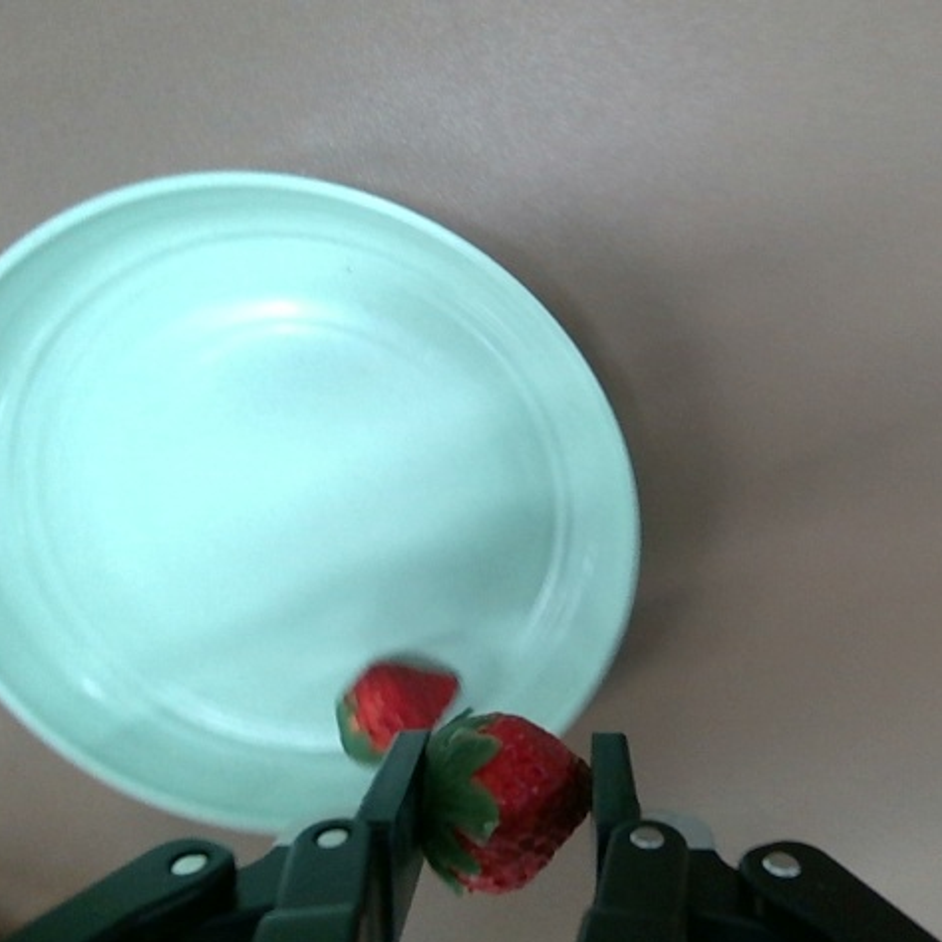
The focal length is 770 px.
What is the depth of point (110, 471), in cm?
22.3
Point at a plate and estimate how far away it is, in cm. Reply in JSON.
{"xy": [257, 438], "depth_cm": 22.4}
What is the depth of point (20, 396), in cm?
20.8
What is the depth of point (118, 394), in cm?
21.6
